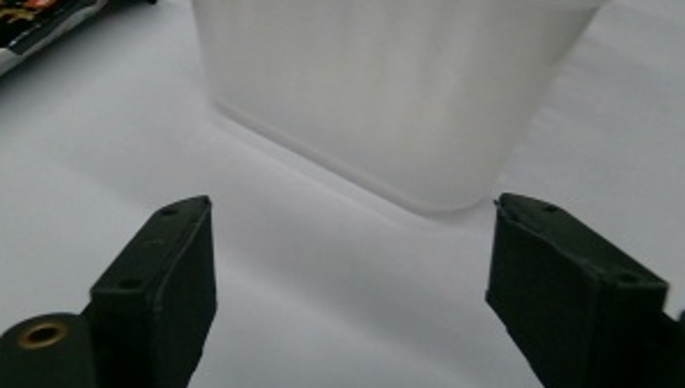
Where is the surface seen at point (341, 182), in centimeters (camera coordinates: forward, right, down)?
(20.3, -0.1, -0.5)

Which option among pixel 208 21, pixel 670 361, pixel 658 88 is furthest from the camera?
pixel 658 88

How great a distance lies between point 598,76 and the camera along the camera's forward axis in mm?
290

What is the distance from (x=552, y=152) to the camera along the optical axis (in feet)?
0.78

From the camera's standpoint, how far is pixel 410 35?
0.461 ft

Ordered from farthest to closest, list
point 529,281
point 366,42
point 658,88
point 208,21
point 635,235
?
point 658,88, point 635,235, point 208,21, point 366,42, point 529,281

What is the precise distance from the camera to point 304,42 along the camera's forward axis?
16.3cm

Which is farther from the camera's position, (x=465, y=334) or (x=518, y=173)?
(x=518, y=173)

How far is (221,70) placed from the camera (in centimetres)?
19.7

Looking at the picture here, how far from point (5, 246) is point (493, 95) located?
0.16m

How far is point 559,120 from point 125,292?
0.24m

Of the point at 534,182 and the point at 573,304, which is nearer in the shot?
the point at 573,304

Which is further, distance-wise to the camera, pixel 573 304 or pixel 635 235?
pixel 635 235

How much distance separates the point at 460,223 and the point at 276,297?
7.9 cm

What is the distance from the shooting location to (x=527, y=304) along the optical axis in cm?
8.9

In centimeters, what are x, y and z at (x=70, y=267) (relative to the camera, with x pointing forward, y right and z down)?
(16.0, -9.0, 2.4)

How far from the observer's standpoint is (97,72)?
23.2 centimetres

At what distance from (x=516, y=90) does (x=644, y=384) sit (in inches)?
3.65

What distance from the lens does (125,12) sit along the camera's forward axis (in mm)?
272

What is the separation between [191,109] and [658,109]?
9.52 inches

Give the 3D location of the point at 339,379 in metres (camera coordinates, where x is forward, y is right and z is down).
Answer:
(0.148, -0.001, 0.055)

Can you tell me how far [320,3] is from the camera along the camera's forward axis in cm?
14.8

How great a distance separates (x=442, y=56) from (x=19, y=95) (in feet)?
0.61
